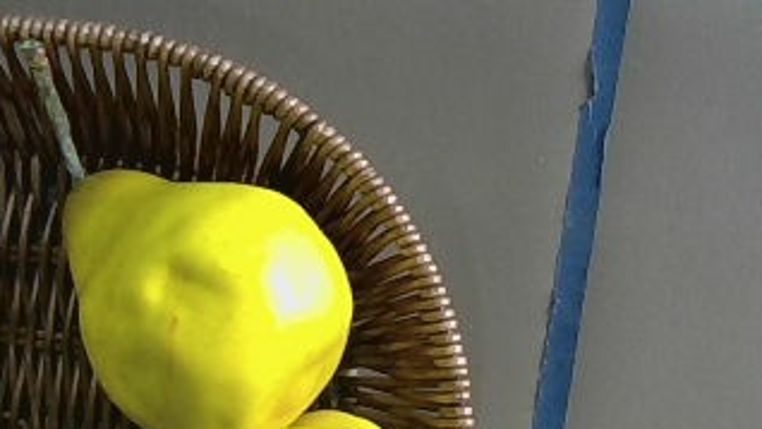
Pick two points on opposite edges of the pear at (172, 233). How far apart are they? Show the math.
Actual size ≈ 6.4 cm
Opposite edges: (69, 256), (303, 206)
Size in pixels = √((303 - 69)² + (256 - 206)²) = 239 px
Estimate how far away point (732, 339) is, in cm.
35.7
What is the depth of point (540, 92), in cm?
35.1
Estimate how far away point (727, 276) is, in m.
0.356
